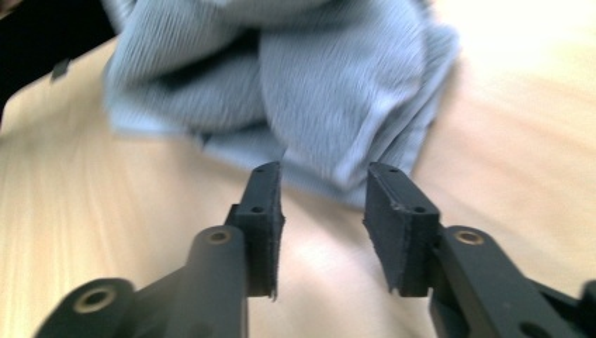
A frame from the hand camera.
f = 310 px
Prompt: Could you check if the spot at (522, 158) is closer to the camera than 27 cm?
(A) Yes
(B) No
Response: A

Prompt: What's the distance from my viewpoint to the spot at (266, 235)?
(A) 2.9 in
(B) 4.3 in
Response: A

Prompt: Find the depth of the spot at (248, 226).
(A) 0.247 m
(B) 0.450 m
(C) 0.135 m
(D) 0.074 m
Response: D

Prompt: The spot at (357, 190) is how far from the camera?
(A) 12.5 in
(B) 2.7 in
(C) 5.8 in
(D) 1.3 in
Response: C

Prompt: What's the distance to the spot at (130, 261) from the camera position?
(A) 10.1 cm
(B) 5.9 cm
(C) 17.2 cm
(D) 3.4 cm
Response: C

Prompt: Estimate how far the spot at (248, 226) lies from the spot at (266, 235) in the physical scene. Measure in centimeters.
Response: 0.5 cm

